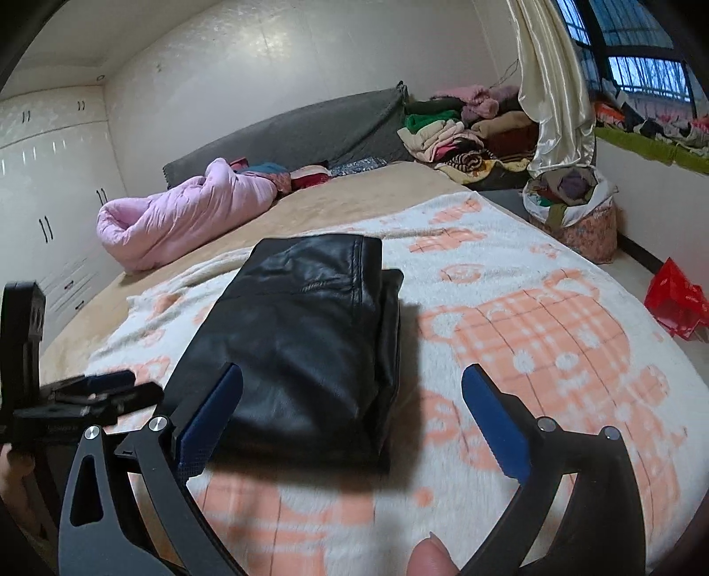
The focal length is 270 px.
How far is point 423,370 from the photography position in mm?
244

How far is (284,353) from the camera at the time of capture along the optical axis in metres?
0.188

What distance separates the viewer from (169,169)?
182.4 centimetres

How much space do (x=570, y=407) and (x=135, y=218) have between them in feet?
5.034

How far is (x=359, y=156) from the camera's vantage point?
5.894ft

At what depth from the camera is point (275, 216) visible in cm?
110.5

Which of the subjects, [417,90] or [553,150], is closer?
[553,150]

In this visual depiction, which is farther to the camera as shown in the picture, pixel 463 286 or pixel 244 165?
pixel 244 165

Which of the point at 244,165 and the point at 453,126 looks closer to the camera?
the point at 453,126

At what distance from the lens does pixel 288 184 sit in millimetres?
1488

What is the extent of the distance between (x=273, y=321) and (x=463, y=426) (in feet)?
0.593

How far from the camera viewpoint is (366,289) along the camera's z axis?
0.842 feet

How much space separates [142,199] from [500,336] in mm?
1503

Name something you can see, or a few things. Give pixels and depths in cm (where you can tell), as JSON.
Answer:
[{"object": "red bag", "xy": [673, 301]}, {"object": "pink quilt", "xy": [186, 213], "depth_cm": 93.4}, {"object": "cream curtain", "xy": [554, 88]}, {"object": "grey headboard", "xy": [288, 133], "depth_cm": 175.3}, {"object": "full laundry basket", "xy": [575, 213], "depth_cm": 90.4}, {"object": "blanket", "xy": [554, 336], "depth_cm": 22.4}]

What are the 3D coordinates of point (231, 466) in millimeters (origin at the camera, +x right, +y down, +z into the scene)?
(-113, 164, 194)

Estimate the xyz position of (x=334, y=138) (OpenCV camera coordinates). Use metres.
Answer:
(-0.130, -1.108, 1.759)

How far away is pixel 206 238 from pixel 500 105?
1781 millimetres

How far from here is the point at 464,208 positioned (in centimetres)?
58.2
